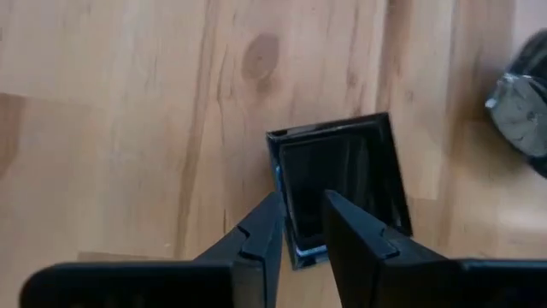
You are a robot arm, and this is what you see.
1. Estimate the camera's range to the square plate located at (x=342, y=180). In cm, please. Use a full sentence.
The square plate located at (x=342, y=180) sits 13.3 cm from the camera.
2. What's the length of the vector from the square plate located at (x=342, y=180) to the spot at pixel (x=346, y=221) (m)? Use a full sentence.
The direct distance between the square plate located at (x=342, y=180) and the spot at pixel (x=346, y=221) works out to 0.058 m.
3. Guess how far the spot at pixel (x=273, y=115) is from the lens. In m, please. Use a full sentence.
The spot at pixel (x=273, y=115) has a depth from the camera of 0.141 m.
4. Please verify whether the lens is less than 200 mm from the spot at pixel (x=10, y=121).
Yes
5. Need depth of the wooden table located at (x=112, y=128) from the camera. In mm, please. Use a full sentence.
The depth of the wooden table located at (x=112, y=128) is 126 mm.
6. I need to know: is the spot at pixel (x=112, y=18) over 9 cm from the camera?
Yes
